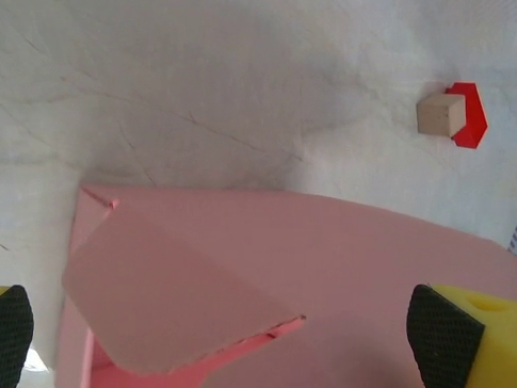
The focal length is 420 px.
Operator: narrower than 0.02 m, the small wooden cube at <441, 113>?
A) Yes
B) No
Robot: B
